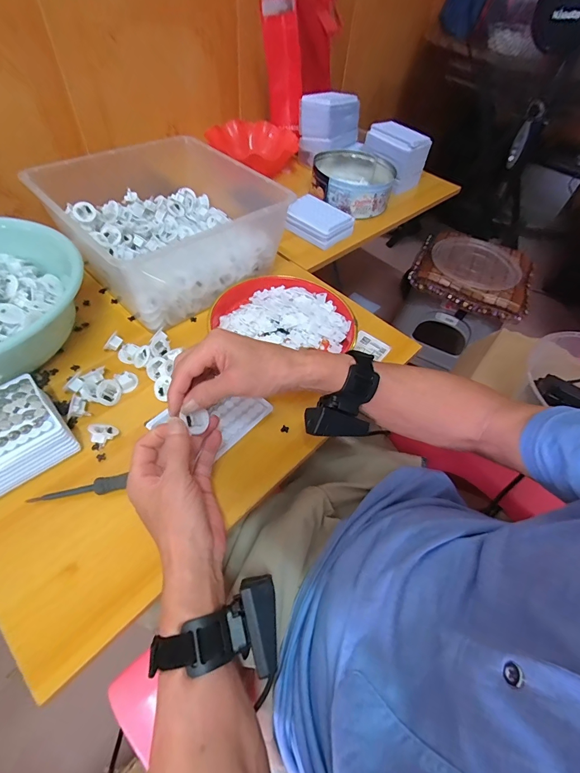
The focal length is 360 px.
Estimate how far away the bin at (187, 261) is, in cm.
60.6
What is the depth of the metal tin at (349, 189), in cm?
82.7
